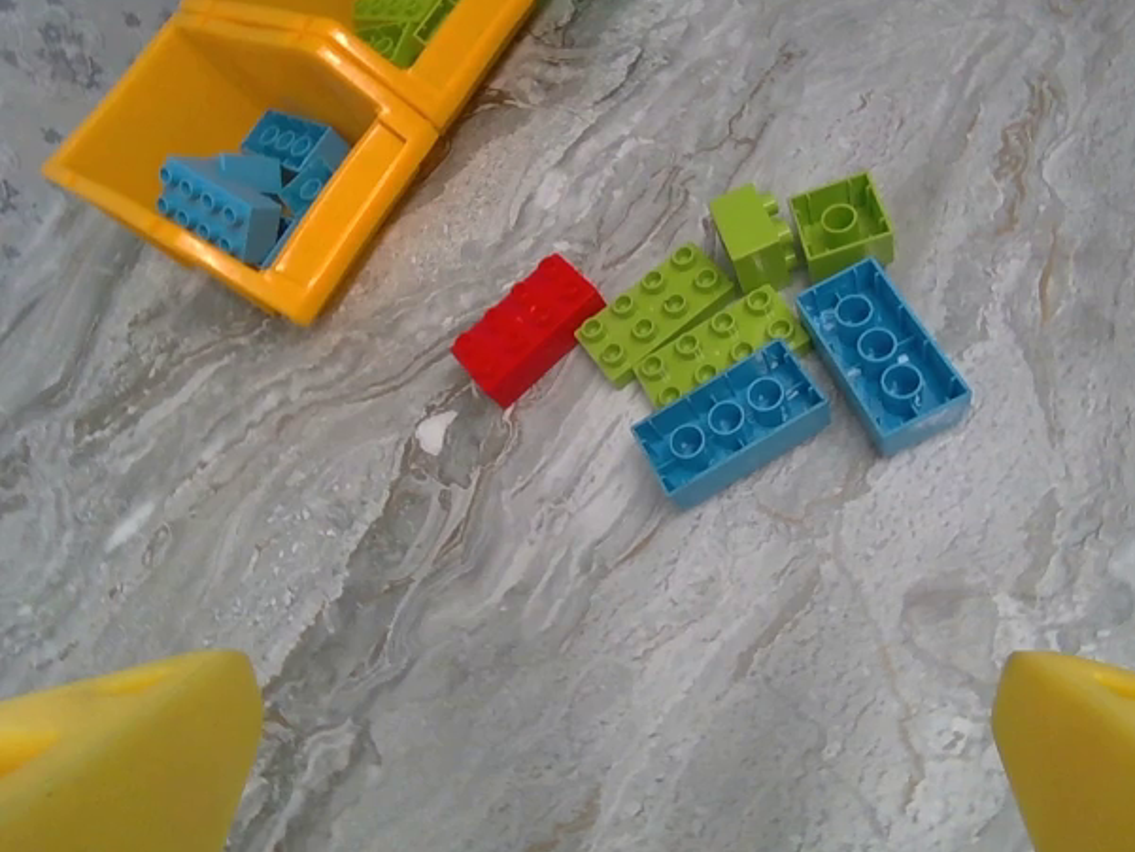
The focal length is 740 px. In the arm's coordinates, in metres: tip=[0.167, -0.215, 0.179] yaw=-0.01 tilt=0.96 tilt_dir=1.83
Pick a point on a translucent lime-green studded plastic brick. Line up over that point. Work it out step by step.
Translucent lime-green studded plastic brick: at (758, 242)
Going straight down, the gripper lands at: (815, 744)
Offset right in the image ≈ 0.004 m
Offset up in the image ≈ 0.170 m
Image right, in the arm's axes = (cos(yaw), sin(yaw)) = (cos(-0.01), sin(-0.01)) = (1.000, -0.010)
Image up, in the arm's axes = (-sin(yaw), cos(yaw)) = (0.010, 1.000)
Move = offset right × image right + offset up × image up = 0.004 × (1.000, -0.010) + 0.170 × (0.010, 1.000) = (0.006, 0.170) m
Goal = tip + move = (0.167, -0.215) + (0.006, 0.170) = (0.173, -0.045) m
Length of the move = √(0.006² + 0.170²) = 0.170 m
Already lined up (within 0.02 m)? 0.170 ≥ 0.02, so no
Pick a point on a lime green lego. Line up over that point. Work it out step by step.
Lime green lego: at (686, 289)
Going straight down, the gripper lands at: (815, 744)
Offset right in the image ≈ -0.030 m
Offset up in the image ≈ 0.171 m
Image right, in the arm's axes = (cos(yaw), sin(yaw)) = (cos(-0.01), sin(-0.01)) = (1.000, -0.010)
Image up, in the arm's axes = (-sin(yaw), cos(yaw)) = (0.010, 1.000)
Move = offset right × image right + offset up × image up = -0.030 × (1.000, -0.010) + 0.171 × (0.010, 1.000) = (-0.028, 0.171) m
Goal = tip + move = (0.167, -0.215) + (-0.028, 0.171) = (0.139, -0.044) m
Length of the move = √((-0.028)² + 0.171²) = 0.173 m
Already lined up (within 0.02 m)? 0.173 ≥ 0.02, so no
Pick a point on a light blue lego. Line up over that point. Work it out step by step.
Light blue lego: at (903, 390)
Going straight down, the gripper lands at: (815, 744)
Offset right in the image ≈ 0.045 m
Offset up in the image ≈ 0.109 m
Image right, in the arm's axes = (cos(yaw), sin(yaw)) = (cos(-0.01), sin(-0.01)) = (1.000, -0.010)
Image up, in the arm's axes = (-sin(yaw), cos(yaw)) = (0.010, 1.000)
Move = offset right × image right + offset up × image up = 0.045 × (1.000, -0.010) + 0.109 × (0.010, 1.000) = (0.046, 0.109) m
Goal = tip + move = (0.167, -0.215) + (0.046, 0.109) = (0.213, -0.106) m
Length of the move = √(0.046² + 0.109²) = 0.118 m
Already lined up (within 0.02 m)? 0.118 ≥ 0.02, so no
